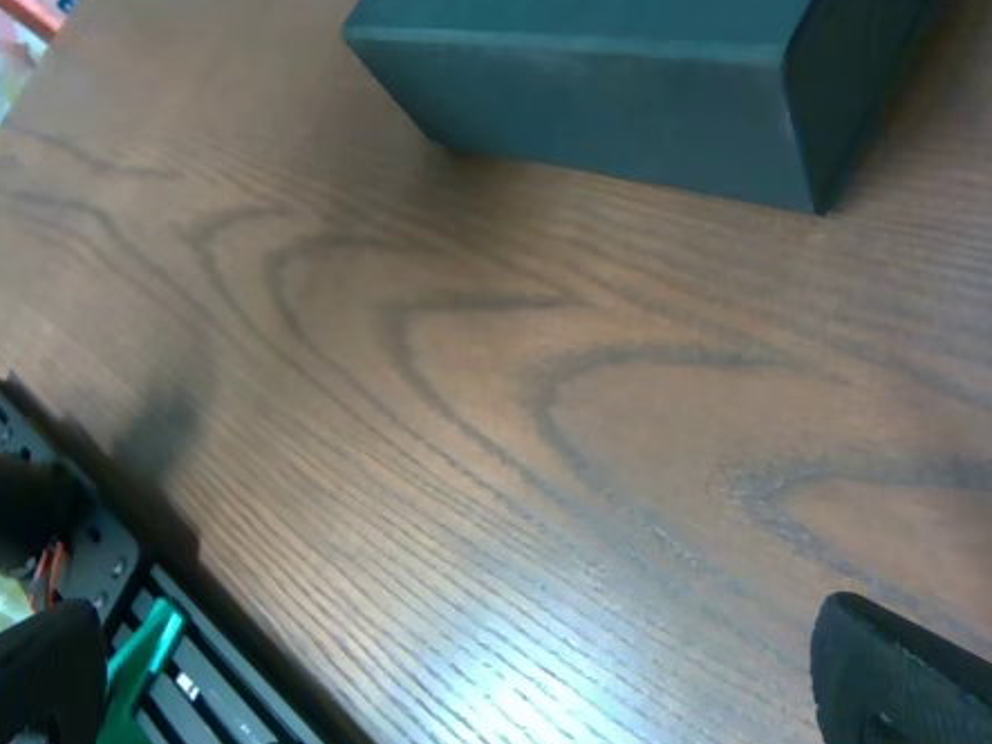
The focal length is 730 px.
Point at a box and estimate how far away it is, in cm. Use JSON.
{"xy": [702, 88], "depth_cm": 22.5}
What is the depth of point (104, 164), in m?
0.618
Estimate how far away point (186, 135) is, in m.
0.552
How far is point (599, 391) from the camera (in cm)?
29.0
